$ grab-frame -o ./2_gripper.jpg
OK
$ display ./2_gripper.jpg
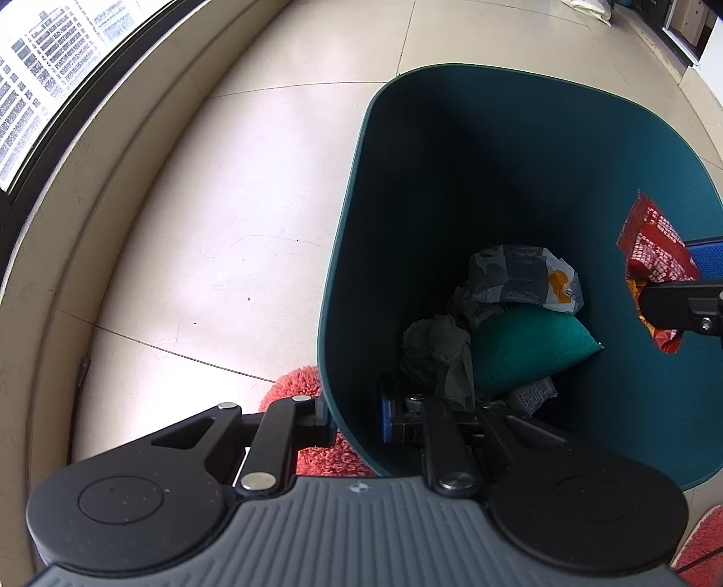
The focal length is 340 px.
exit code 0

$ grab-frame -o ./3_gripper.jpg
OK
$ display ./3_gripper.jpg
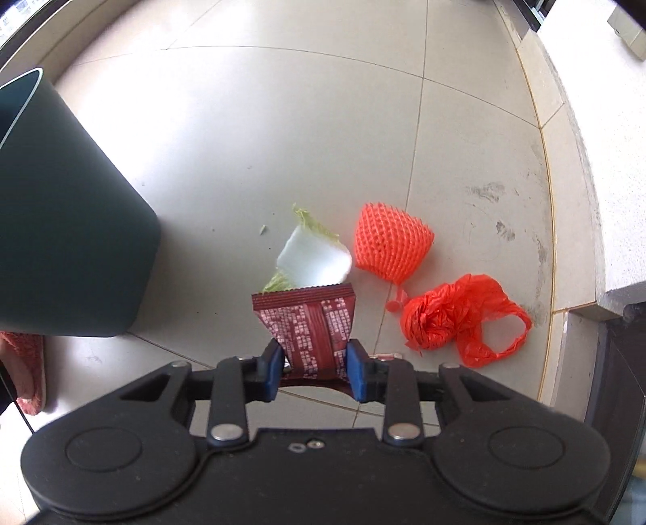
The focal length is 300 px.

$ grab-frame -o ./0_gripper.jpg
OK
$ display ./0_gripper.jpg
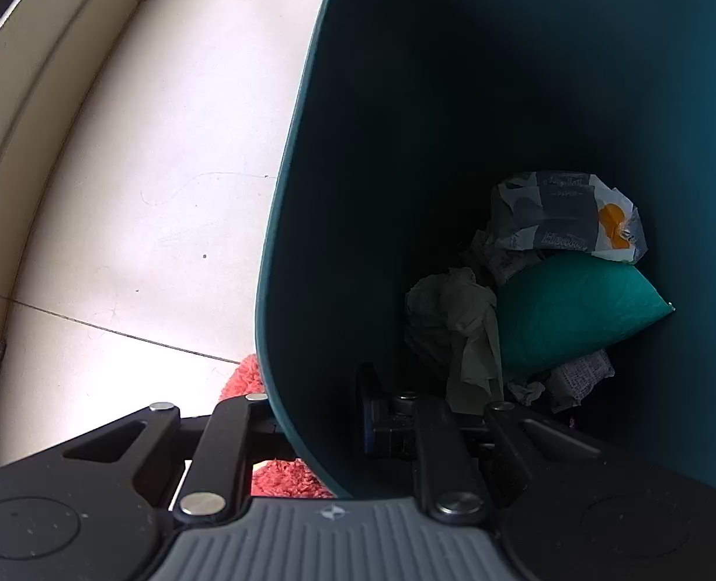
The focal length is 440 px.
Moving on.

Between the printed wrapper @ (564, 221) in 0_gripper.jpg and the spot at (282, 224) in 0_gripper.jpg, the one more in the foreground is the spot at (282, 224) in 0_gripper.jpg.
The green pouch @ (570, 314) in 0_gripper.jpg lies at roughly 0.29 metres from the camera.
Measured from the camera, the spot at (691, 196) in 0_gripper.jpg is 0.22 metres away.
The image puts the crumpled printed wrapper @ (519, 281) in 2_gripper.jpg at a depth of 0.31 metres.
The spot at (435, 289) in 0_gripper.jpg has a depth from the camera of 0.34 metres.
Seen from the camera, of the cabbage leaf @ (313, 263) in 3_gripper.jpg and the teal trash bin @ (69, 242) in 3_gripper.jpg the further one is the cabbage leaf.
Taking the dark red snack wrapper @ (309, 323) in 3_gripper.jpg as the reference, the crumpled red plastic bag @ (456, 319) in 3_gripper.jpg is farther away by 0.19 metres.
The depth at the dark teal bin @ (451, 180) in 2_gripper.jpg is 0.24 metres.
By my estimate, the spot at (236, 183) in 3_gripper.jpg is 0.39 metres from the camera.
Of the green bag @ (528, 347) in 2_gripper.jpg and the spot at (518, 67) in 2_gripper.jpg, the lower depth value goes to the green bag @ (528, 347) in 2_gripper.jpg.
